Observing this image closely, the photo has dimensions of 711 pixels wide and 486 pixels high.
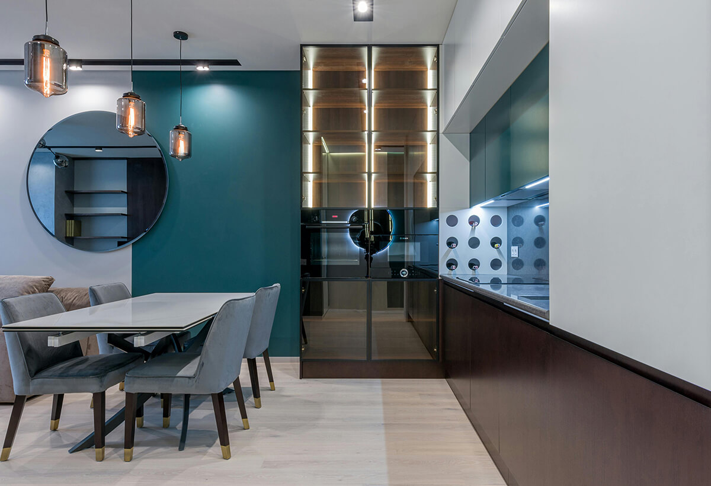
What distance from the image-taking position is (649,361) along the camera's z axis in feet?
2.81

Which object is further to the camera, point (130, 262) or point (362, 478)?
point (130, 262)

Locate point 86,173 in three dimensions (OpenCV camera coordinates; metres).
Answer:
(-2.59, -0.67, 3.88)

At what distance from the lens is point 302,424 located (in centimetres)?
252

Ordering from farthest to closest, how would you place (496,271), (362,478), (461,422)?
(496,271) → (461,422) → (362,478)

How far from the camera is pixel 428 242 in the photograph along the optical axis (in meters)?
3.52

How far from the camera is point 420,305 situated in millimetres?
3498

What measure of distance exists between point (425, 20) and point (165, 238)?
3.02 metres

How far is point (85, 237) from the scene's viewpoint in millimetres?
3918

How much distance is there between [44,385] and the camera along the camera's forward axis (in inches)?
81.4

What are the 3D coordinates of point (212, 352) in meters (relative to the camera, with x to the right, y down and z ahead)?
(-0.73, 0.56, 2.05)

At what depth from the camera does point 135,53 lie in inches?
144

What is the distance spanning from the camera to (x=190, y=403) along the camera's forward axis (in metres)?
2.84

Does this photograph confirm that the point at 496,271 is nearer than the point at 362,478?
No

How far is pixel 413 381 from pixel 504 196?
170cm

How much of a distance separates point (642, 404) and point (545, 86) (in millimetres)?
1519

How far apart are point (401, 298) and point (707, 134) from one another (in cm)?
288

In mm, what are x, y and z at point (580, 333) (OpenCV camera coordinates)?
(642, 259, 1149)

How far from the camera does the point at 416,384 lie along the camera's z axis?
10.8 ft

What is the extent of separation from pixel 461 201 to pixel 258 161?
1955 millimetres

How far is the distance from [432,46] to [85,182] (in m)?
3.48

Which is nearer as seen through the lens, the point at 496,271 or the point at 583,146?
the point at 583,146

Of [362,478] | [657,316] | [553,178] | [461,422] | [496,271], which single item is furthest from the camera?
[496,271]
